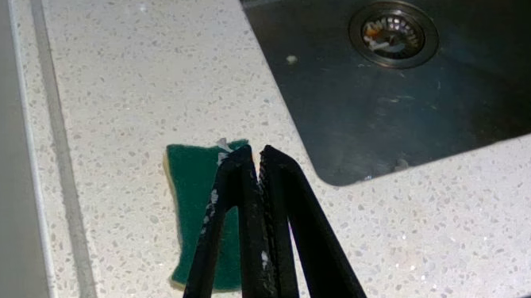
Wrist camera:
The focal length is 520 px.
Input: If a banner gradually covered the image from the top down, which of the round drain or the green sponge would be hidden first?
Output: the round drain
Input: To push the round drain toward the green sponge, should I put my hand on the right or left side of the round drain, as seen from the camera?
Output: right
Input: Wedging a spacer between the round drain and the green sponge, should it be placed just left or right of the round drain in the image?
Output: left
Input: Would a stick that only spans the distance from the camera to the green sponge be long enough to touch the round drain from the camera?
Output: no
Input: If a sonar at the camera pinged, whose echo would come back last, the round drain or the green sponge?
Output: the round drain
